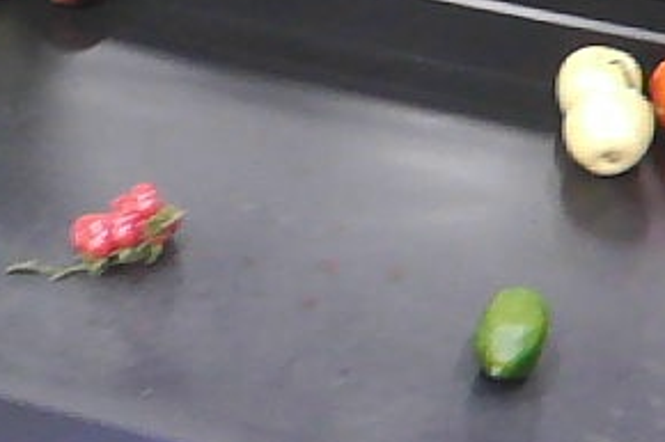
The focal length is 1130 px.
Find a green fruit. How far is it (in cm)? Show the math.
Location: (512, 328)
Edge pixels: (475, 333), (546, 333)
Apparent span = 546 - 475 = 71 px
Actual span: about 5.0 cm
Distance from the camera = focal length * actual span / apparent span = 1130 * 5.0 / 71 = 79.6 cm
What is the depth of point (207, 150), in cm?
102.3
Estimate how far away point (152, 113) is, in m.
1.064
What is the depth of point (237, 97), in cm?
111.1
